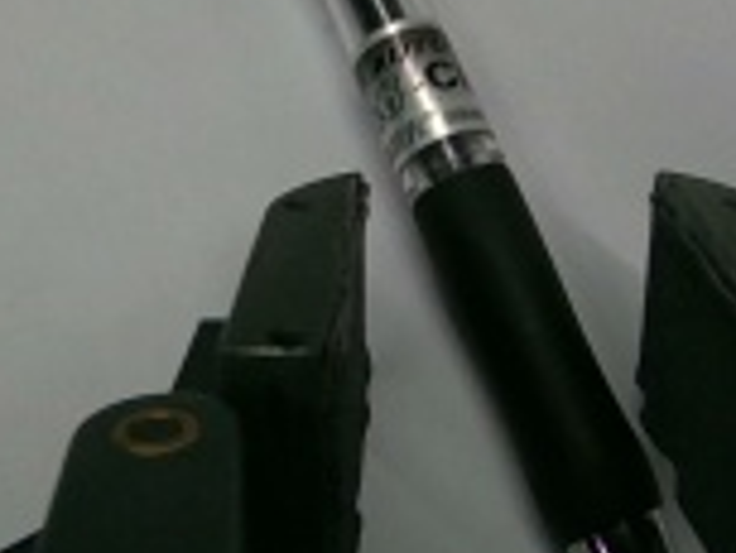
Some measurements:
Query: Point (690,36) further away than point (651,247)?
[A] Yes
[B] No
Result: [A] Yes
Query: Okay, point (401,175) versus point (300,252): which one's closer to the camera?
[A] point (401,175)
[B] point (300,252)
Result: [B] point (300,252)
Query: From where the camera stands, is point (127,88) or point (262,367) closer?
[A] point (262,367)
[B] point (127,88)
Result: [A] point (262,367)
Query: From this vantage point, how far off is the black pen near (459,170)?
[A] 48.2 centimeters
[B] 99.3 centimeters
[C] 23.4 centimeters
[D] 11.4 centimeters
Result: [D] 11.4 centimeters
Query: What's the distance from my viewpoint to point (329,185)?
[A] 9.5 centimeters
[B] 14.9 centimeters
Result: [A] 9.5 centimeters
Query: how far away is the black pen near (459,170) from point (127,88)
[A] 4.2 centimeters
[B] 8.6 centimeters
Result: [A] 4.2 centimeters
